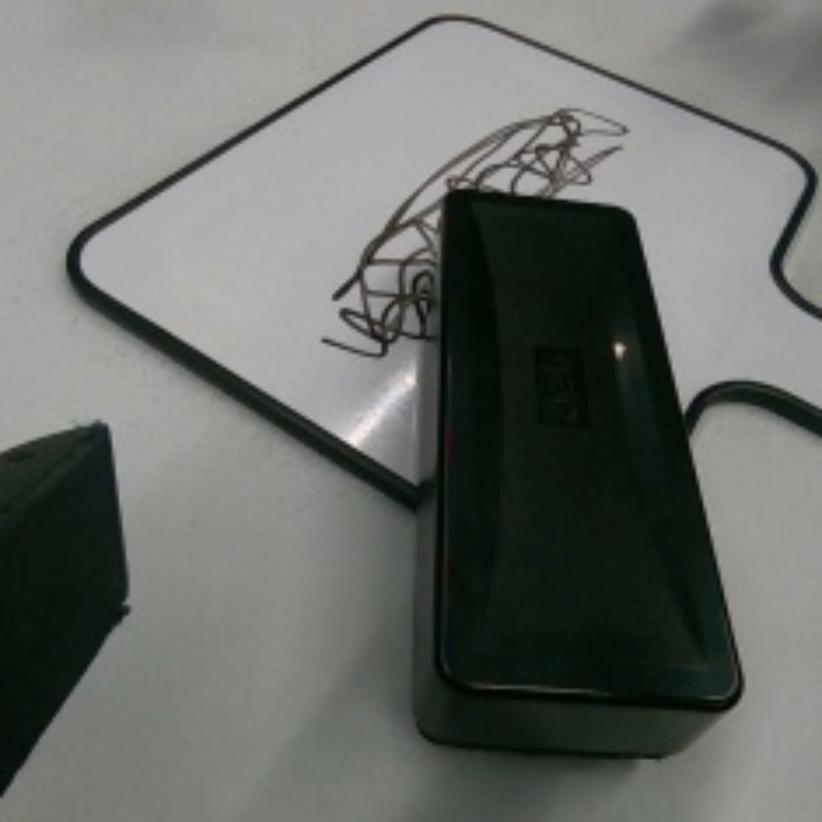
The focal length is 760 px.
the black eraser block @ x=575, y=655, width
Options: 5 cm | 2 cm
5 cm
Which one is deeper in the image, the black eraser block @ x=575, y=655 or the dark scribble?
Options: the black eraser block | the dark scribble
the dark scribble
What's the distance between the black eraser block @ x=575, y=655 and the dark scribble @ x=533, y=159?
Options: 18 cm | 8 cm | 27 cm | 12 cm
18 cm
